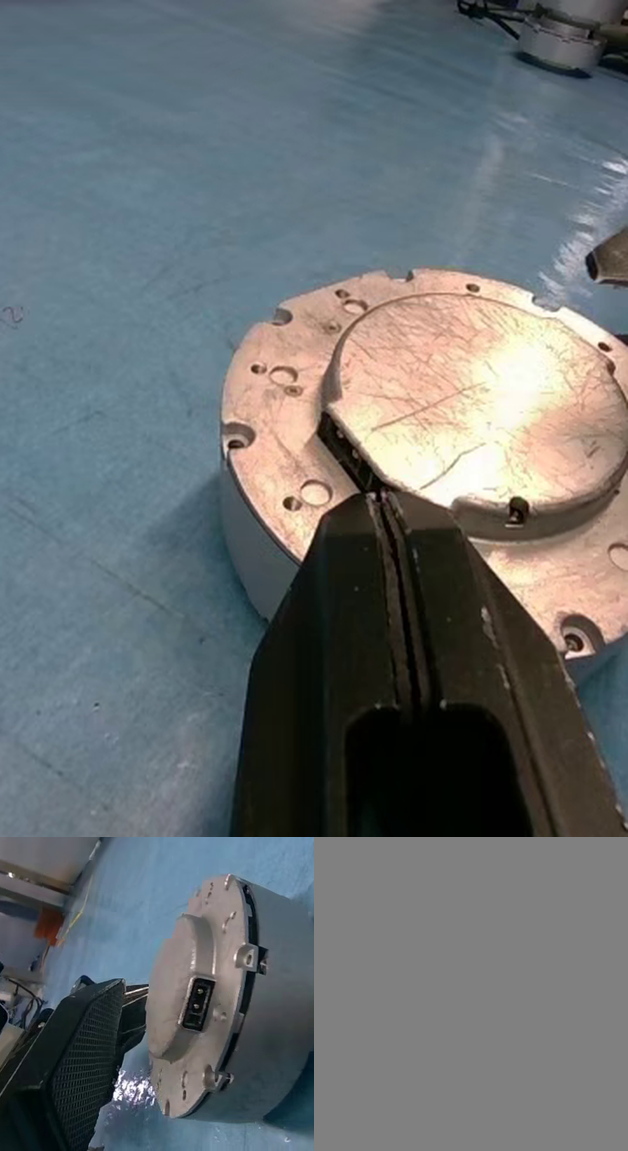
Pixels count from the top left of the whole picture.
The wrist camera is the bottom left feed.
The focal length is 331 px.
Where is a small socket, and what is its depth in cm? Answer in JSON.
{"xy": [195, 1000], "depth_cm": 10.7}
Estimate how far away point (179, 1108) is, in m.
0.114
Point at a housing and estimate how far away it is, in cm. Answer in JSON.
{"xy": [285, 1002], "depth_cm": 9.9}
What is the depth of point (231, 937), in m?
0.106
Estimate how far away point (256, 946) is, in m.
0.100
